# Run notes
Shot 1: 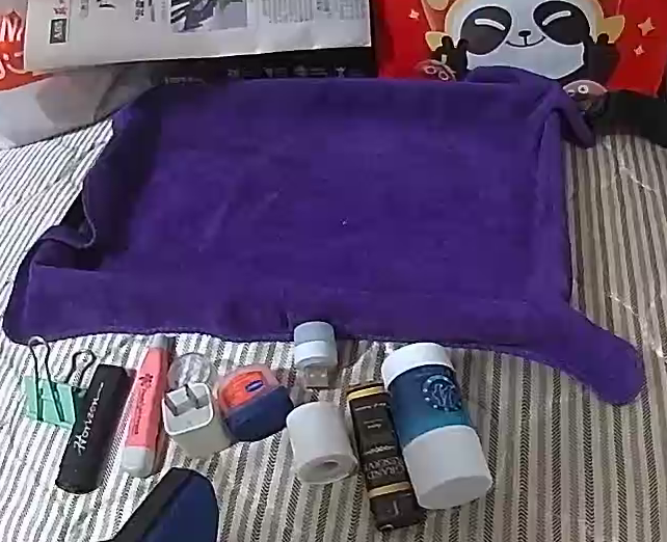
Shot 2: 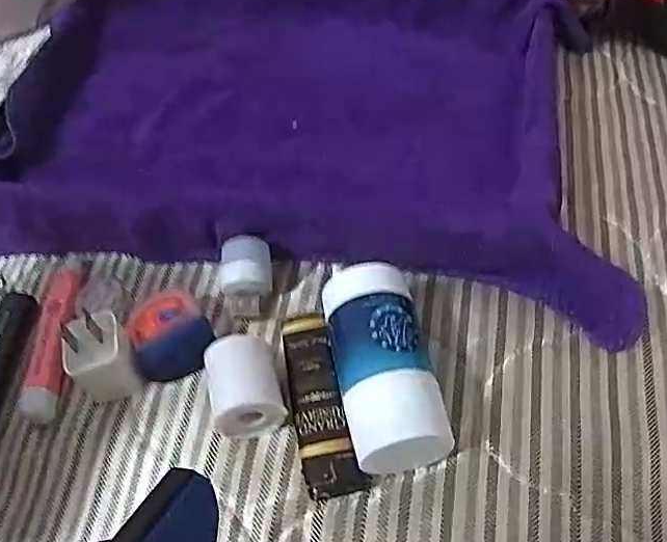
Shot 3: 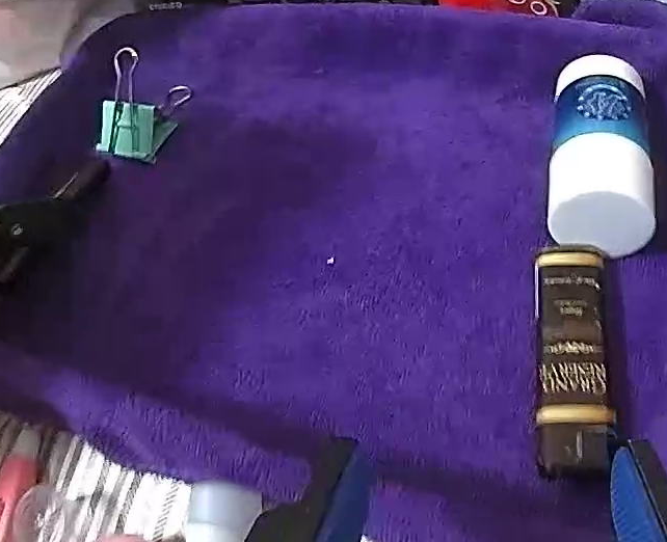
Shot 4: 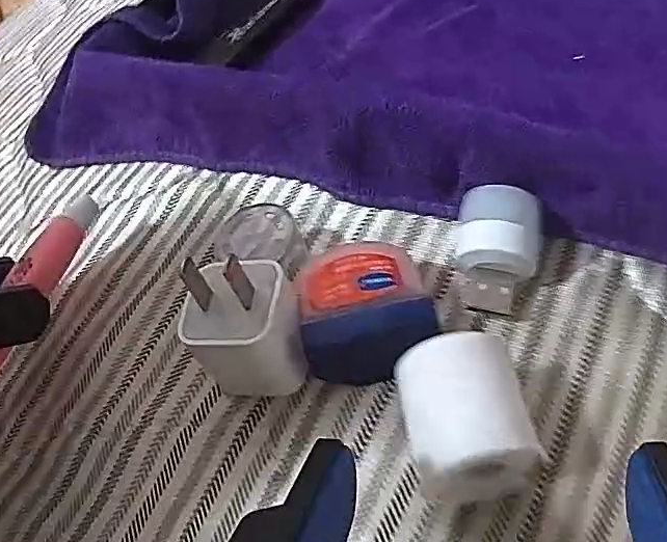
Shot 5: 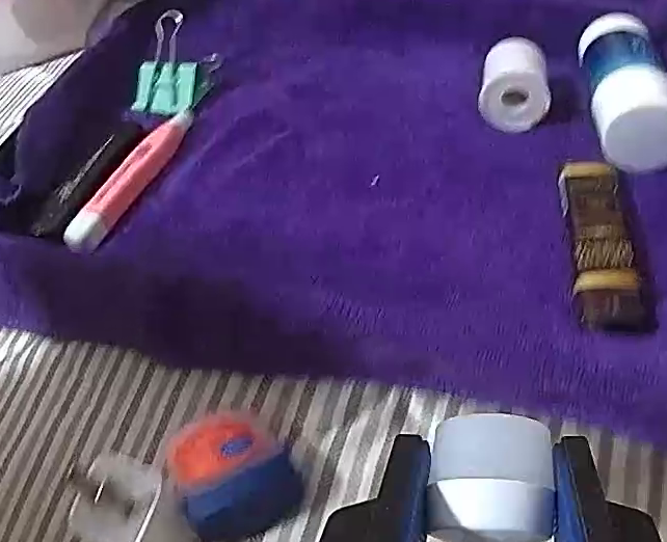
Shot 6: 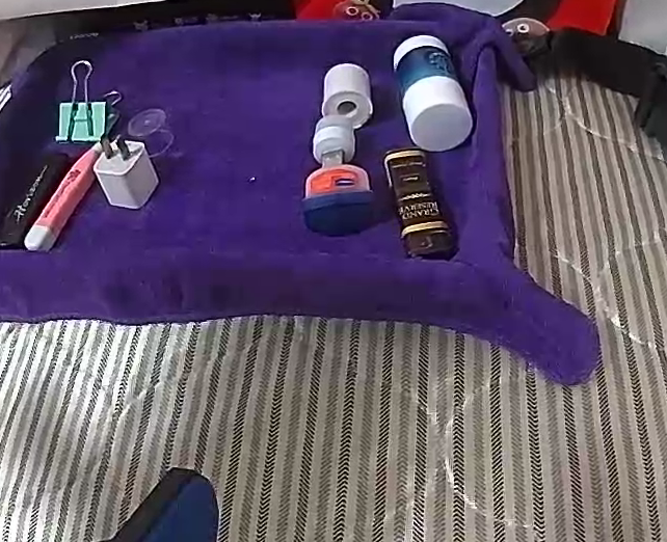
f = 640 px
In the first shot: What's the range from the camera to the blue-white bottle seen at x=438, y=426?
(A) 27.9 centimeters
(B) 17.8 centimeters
(A) 27.9 centimeters
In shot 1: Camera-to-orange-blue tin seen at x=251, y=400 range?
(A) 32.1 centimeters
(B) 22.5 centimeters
(A) 32.1 centimeters
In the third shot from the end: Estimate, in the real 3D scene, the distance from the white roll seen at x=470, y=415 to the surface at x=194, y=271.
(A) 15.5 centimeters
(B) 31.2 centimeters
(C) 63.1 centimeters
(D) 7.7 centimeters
(D) 7.7 centimeters
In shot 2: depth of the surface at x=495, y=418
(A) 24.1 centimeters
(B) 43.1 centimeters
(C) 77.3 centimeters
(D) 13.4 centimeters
(A) 24.1 centimeters
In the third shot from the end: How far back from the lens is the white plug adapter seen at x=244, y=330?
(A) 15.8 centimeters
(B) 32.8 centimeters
(A) 15.8 centimeters
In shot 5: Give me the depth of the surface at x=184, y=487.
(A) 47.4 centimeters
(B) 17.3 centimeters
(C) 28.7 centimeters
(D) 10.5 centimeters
(B) 17.3 centimeters
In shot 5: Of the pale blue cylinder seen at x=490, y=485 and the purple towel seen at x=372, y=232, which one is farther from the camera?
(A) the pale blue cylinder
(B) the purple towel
(B) the purple towel
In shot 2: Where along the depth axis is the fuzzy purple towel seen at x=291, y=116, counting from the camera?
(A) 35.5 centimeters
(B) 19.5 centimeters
(A) 35.5 centimeters
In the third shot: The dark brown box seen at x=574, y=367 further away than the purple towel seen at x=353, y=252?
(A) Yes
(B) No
(B) No
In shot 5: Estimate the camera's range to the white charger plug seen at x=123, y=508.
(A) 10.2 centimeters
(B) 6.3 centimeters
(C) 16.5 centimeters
(C) 16.5 centimeters
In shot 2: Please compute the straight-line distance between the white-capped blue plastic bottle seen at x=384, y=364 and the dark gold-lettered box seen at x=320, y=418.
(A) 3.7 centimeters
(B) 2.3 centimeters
(A) 3.7 centimeters
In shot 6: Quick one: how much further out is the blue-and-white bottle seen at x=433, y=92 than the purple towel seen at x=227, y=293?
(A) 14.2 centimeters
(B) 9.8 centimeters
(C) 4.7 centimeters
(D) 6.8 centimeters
(C) 4.7 centimeters
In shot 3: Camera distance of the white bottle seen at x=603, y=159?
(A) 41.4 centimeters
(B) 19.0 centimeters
(B) 19.0 centimeters
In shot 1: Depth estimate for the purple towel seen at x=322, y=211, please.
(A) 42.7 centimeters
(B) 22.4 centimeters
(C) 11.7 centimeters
(A) 42.7 centimeters
